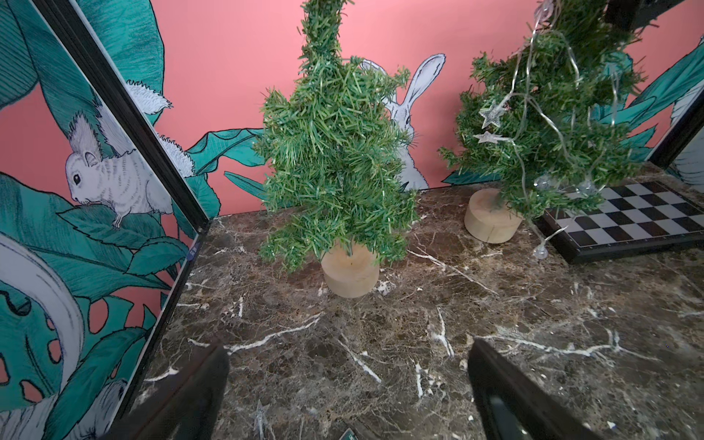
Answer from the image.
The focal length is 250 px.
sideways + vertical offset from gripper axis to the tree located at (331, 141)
left: 0.014 m; up: 0.038 m

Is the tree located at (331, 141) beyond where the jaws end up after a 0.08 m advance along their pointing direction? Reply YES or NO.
YES

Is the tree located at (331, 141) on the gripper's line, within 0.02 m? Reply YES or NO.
NO

